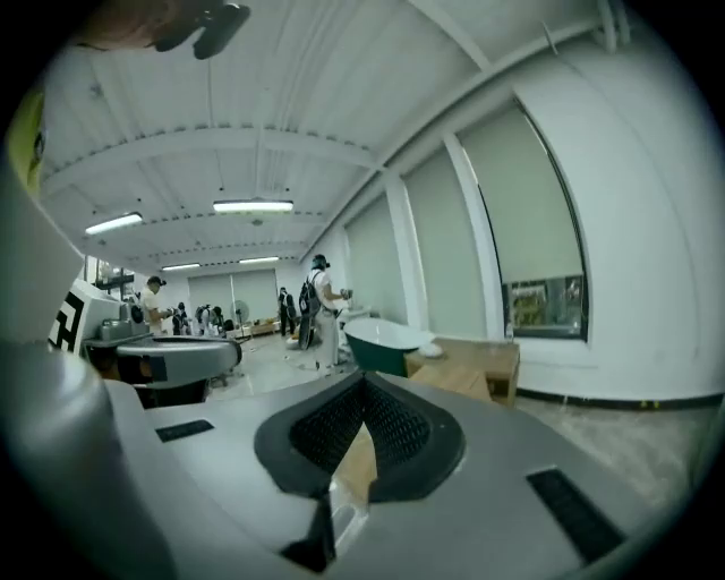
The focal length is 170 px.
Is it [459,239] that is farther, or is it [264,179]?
[264,179]

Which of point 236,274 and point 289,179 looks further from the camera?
point 236,274

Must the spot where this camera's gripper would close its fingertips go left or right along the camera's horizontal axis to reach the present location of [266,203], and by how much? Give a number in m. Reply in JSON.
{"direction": "left", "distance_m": 1.361}

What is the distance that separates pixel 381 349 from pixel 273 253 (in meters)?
4.181

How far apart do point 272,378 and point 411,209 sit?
10.037ft

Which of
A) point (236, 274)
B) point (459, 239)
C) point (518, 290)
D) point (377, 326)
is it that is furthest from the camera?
point (236, 274)

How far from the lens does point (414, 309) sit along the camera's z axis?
2.046 metres

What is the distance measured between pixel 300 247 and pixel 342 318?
3218mm

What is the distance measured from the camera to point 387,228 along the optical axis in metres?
2.478

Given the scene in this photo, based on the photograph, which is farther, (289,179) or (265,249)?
(265,249)

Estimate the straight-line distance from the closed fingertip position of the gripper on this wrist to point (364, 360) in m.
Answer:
1.944

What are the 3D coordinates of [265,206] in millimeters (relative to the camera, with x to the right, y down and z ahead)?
(-1422, -1200, 2174)

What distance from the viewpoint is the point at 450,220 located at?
5.425 feet

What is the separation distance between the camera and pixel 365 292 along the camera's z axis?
3.152 meters

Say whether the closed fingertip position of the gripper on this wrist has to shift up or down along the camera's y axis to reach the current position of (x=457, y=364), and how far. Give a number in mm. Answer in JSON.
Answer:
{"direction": "down", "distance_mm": 429}

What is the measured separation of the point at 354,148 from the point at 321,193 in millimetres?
1091

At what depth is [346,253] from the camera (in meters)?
3.487

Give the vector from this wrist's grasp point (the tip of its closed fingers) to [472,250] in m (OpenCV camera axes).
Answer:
(1.094, -0.426, 1.397)

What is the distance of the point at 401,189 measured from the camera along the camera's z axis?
205.9 centimetres

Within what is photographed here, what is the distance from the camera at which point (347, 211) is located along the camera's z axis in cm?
311.4

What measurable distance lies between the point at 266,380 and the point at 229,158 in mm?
2965

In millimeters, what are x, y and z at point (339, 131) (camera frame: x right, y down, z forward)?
(-269, -1790, 1542)

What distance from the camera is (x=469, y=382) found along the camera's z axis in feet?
1.792

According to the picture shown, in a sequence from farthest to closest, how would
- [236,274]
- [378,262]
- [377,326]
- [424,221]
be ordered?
[236,274] → [378,262] → [377,326] → [424,221]

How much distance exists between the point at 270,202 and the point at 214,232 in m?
2.041

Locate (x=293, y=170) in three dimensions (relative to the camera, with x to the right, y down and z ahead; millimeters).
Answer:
(-955, -1641, 2008)

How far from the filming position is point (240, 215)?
8.615 ft
